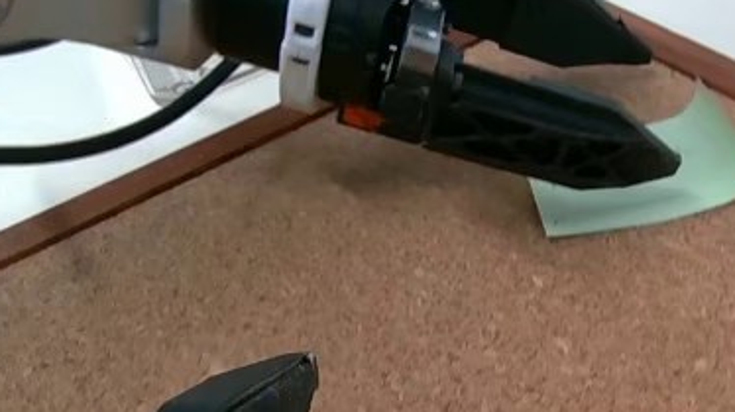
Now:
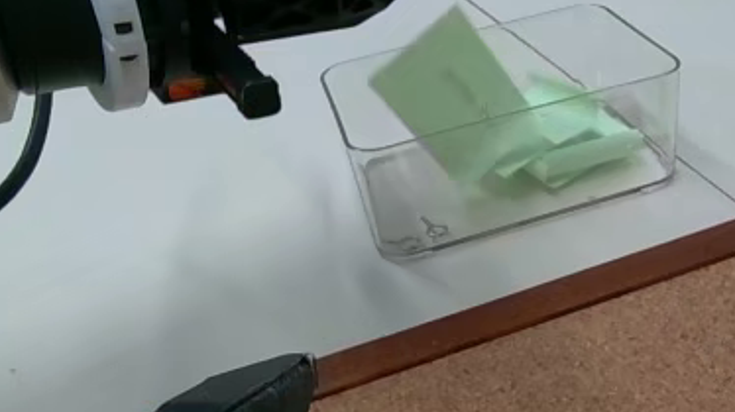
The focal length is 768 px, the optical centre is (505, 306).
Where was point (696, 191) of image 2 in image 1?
hidden
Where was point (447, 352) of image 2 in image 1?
[215, 163]
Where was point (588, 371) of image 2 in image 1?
[348, 153]
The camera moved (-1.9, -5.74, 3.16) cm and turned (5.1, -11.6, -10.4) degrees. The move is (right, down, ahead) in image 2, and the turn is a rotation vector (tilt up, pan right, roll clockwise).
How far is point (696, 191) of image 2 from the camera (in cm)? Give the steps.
In image 1: hidden, so can't triangulate
Depth by eye ≈ 34.9 cm
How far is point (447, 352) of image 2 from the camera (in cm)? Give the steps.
In image 1: (215, 163)
Lens distortion: small
Corrected for the turn = (215, 163) rotated by (-5.1, 11.6, 10.4) degrees = (406, 205)
Parallax in y = 205 - 352 = -147 px
Pixels from centre = 205 - 306 = -101 px
Depth = (focal length * move down - pixels from centre * move ahead) / parallax = (768 * (-5.74) - (-101) * 3.16) / (-147) = (-4408.32 - (-319.16)) / (-147) = -4089.16 / (-147) = 27.8 cm
